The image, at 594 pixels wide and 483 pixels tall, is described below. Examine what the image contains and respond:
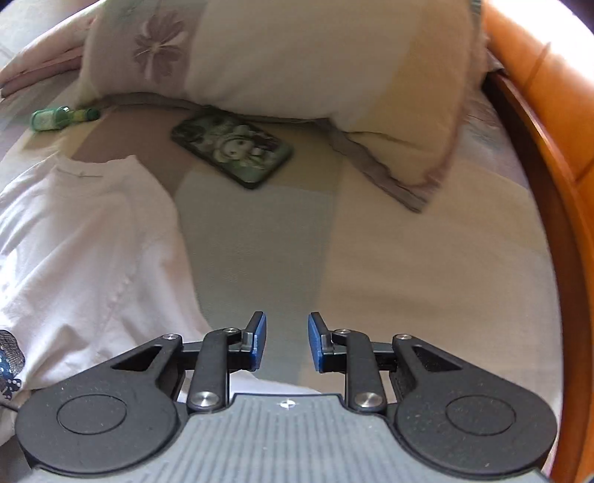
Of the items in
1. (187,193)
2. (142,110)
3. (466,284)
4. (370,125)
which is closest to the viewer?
(466,284)

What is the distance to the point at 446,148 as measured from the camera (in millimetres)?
257

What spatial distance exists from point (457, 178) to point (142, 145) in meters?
0.416

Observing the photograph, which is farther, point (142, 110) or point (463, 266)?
point (142, 110)

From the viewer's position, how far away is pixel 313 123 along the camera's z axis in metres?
0.321

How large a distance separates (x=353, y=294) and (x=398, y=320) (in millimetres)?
46

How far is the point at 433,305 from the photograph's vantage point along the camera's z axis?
0.727 ft

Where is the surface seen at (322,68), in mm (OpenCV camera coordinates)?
(36, -190, 233)

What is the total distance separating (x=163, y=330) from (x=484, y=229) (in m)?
0.348

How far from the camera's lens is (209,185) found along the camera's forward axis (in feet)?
0.947

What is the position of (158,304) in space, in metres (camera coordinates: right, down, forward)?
(-0.115, 0.043, 0.227)

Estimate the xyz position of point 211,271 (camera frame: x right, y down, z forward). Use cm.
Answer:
(-6.8, 1.4, 24.2)

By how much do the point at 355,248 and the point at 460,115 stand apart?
8.86 inches

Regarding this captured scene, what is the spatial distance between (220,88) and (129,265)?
23.0 cm

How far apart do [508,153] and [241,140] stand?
419mm

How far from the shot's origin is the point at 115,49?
26.9 cm

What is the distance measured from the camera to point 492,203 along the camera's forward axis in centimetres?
27.5

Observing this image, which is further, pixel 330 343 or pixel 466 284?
pixel 466 284

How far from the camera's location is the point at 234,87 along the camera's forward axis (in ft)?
0.920

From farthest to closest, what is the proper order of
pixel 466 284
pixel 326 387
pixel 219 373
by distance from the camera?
pixel 466 284 → pixel 326 387 → pixel 219 373

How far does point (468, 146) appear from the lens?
1.052 ft

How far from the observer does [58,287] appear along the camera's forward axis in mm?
228

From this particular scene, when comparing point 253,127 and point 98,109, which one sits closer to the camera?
point 253,127
